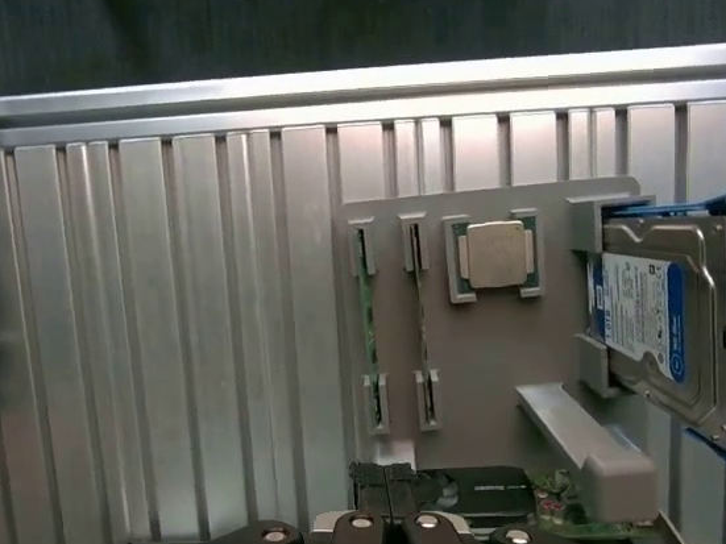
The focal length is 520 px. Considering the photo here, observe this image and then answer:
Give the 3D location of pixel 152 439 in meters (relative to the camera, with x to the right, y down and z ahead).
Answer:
(-0.162, 0.129, 0.393)

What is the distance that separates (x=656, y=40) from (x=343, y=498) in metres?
1.263

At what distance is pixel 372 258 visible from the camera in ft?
1.133

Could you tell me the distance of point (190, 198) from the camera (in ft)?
1.234

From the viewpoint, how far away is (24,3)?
1206 mm

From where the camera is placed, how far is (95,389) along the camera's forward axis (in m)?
0.391

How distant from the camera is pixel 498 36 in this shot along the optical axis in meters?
1.192

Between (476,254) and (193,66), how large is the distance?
3.547 feet

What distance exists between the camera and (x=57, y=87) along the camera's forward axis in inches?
47.77

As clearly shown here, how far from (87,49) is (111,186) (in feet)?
3.451

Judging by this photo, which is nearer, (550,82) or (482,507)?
(482,507)

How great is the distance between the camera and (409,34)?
47.02 inches

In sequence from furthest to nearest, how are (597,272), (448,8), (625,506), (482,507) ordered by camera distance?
(448,8), (597,272), (482,507), (625,506)

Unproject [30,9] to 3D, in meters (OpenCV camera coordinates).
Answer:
(-0.776, -0.613, 1.206)

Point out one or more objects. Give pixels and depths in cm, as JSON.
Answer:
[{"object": "grey moulded parts tray", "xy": [476, 360], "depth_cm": 36.9}, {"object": "square silver CPU chip", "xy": [497, 252], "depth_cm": 34.8}]

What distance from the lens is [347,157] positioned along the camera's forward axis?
0.369 metres

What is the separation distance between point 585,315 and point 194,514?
331mm

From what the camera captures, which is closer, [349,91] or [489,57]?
[349,91]
